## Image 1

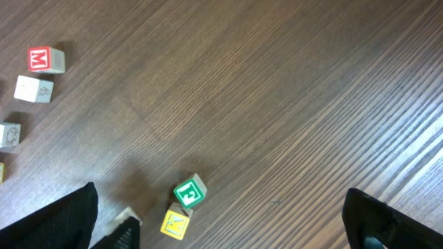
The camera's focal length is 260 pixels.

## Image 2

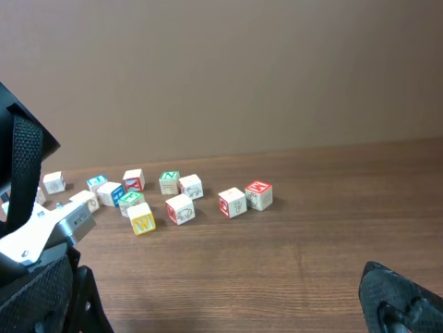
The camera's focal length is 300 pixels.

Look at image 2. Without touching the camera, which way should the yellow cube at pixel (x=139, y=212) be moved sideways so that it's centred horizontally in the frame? right
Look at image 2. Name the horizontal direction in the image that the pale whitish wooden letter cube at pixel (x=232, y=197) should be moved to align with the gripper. left
